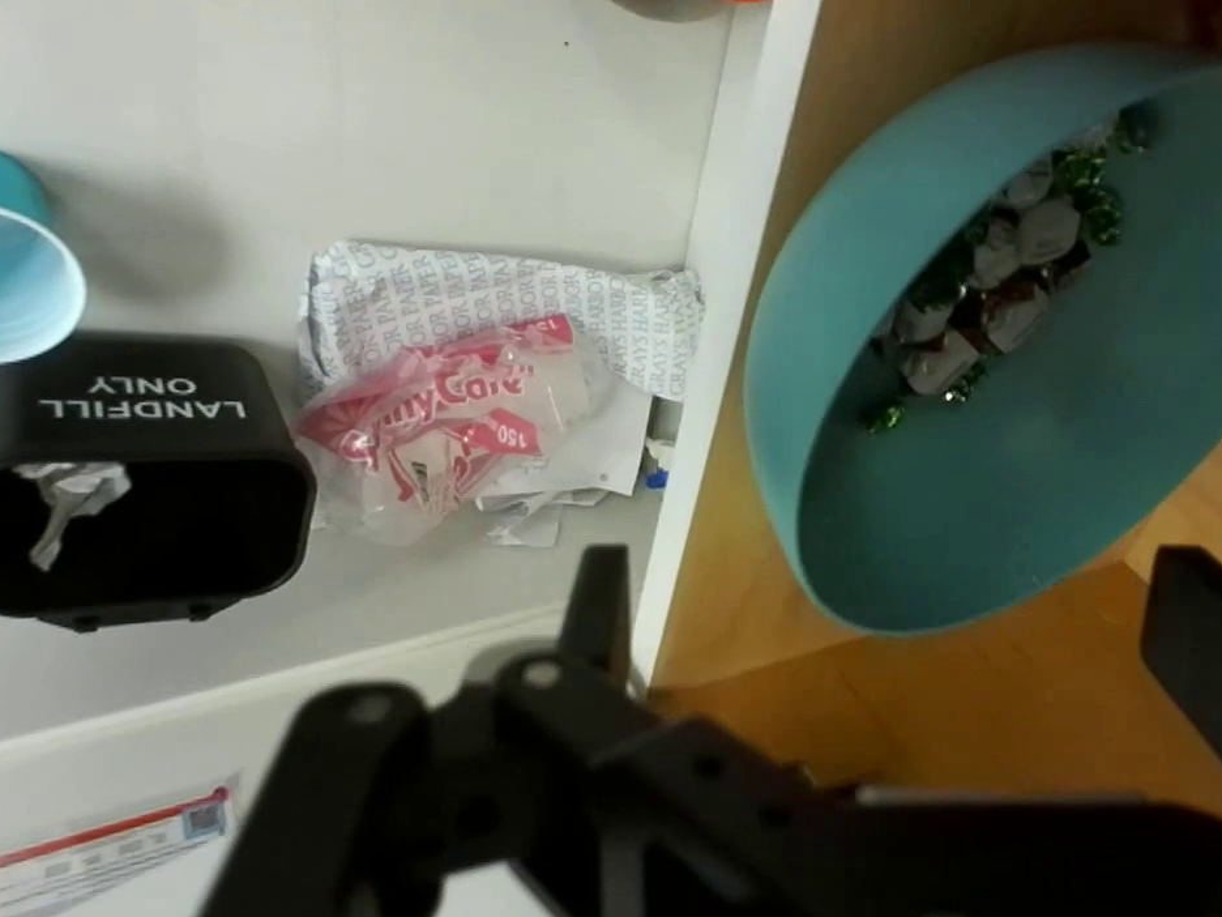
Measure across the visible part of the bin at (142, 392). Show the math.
Real size: about 20.0 cm
Opposite edges: (135, 333), (135, 623)
Size in pixels = 623 - 333 = 290 px
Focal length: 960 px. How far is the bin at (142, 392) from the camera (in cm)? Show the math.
Distance from the camera = focal length * real size / size in pixels = 960 * 20.0 / 290 = 66.2 cm
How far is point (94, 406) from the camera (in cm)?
59.4
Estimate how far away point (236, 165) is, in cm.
65.2
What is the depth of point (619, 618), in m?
0.133
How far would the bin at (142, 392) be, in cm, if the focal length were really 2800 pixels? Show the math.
Distance from the camera = focal length * real size / size in pixels = 2800 * 20.0 / 290 = 193.1 cm
